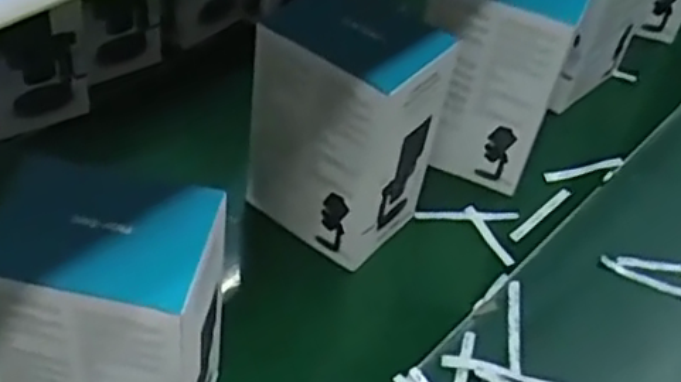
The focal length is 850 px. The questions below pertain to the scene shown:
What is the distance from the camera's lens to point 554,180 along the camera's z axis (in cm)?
99.5

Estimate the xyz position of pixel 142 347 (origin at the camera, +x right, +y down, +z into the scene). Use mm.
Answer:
(-130, 102, 548)

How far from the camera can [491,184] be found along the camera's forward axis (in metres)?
0.976

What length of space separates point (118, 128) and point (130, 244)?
48.7 centimetres

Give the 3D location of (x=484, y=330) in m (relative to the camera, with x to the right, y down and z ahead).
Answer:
(0.138, 0.134, 0.817)

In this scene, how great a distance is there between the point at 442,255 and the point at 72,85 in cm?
51.9

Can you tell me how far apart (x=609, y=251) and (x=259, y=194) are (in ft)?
1.234

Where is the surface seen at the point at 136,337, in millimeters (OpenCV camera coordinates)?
(-132, 95, 541)

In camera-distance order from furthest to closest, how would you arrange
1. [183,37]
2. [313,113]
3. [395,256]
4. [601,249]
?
1. [395,256]
2. [183,37]
3. [601,249]
4. [313,113]

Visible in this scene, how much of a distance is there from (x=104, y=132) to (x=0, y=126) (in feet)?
0.552

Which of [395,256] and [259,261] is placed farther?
[395,256]

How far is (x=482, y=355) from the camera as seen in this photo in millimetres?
796

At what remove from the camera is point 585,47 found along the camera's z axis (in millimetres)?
1054

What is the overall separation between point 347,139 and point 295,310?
26.2cm

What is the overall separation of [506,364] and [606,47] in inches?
19.58

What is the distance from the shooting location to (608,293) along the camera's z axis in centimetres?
86.6

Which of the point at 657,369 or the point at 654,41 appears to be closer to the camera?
the point at 657,369

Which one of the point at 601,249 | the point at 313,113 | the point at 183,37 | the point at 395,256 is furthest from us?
the point at 395,256

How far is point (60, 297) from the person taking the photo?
0.530 metres

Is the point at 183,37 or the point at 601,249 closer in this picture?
the point at 601,249

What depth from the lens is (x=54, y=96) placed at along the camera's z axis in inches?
36.66

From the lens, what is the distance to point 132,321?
1.753 feet

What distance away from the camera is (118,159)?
1.060 metres
